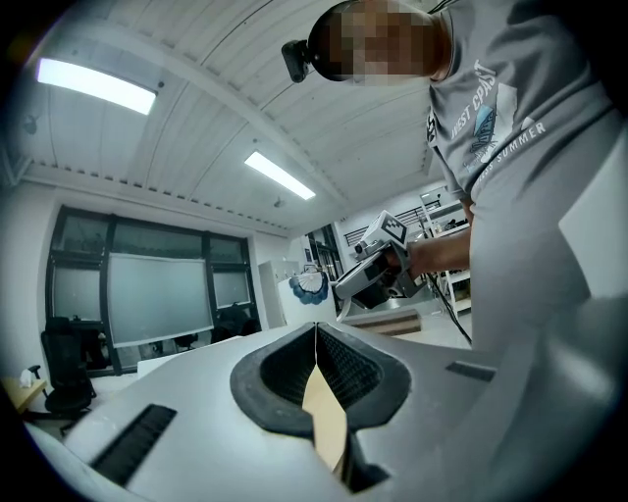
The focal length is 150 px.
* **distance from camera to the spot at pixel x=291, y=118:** 51.9 in
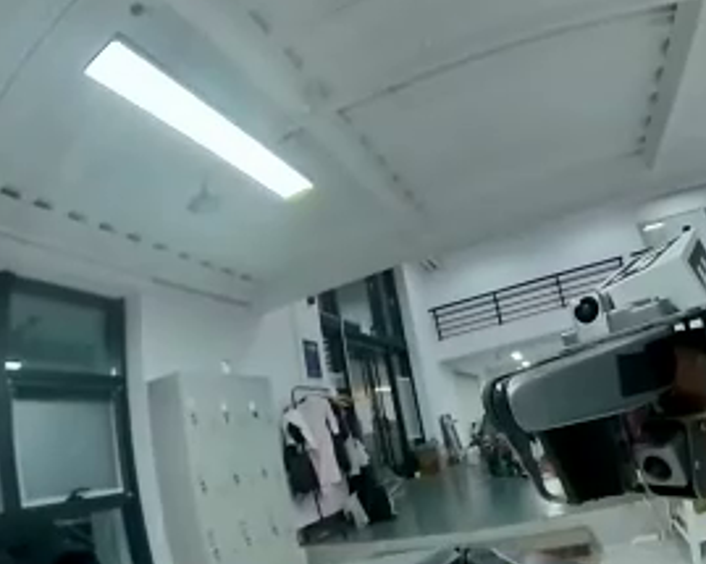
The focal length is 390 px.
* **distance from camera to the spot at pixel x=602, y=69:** 76.9 in
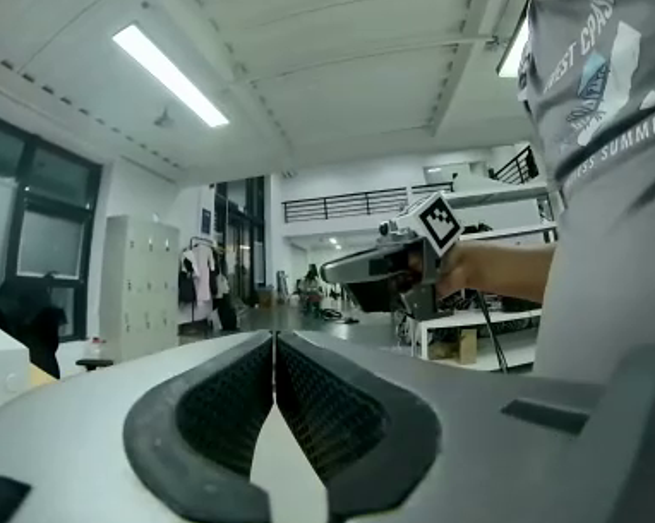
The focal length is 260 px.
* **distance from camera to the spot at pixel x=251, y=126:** 106.5 in
